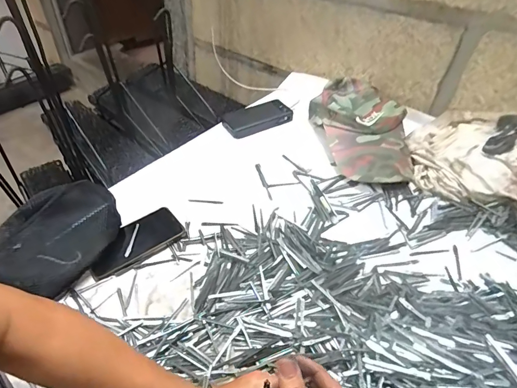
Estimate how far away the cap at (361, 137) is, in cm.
74.4
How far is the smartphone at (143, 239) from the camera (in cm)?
60.6
